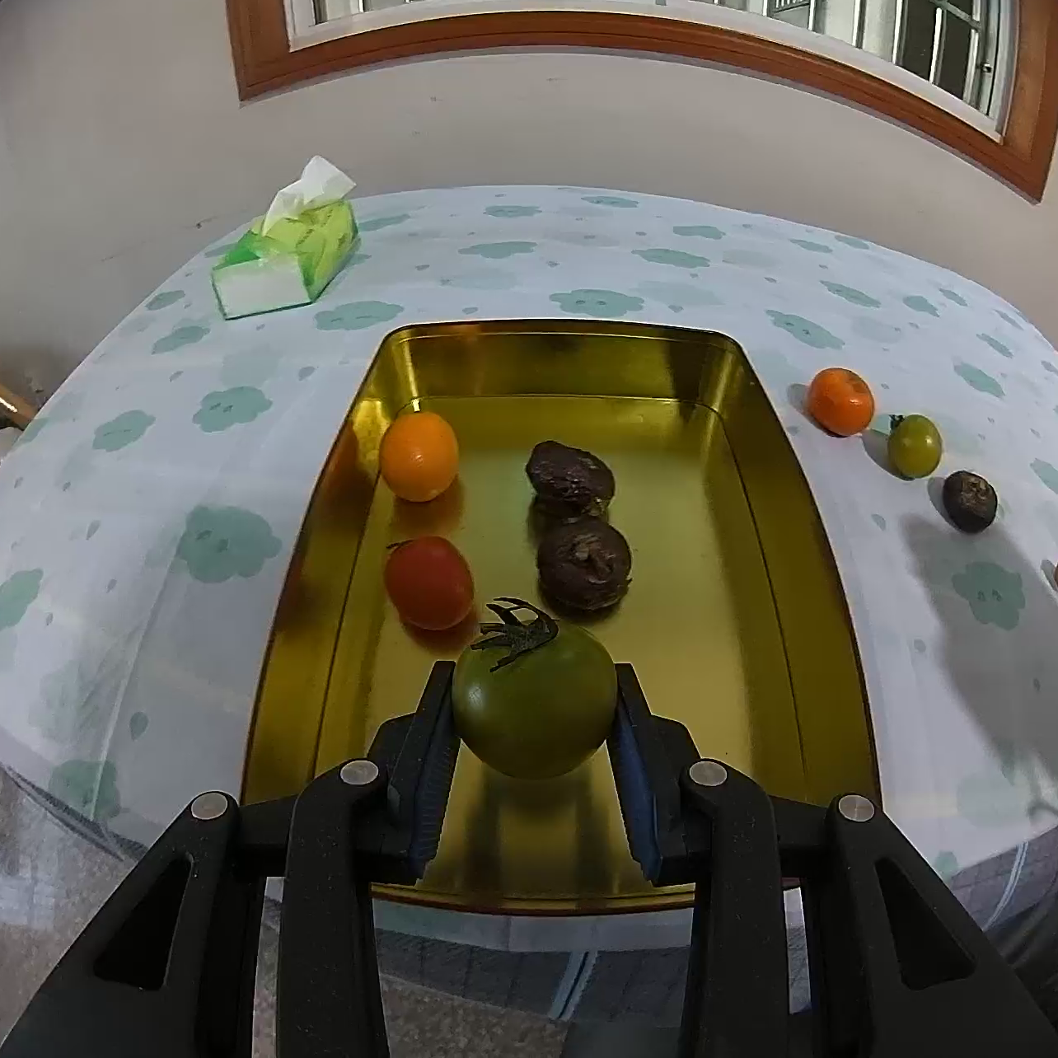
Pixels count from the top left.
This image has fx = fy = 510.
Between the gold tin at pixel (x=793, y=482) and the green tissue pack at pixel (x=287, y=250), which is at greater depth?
Farther: the green tissue pack
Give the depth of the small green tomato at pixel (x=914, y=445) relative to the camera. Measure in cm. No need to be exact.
It's 22cm away.
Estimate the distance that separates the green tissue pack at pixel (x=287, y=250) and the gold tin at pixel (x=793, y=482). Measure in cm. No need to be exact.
~39cm
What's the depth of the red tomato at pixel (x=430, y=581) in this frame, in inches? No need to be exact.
It's roughly 7in from the lens.
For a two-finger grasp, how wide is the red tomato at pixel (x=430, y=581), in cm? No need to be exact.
Something like 3cm.
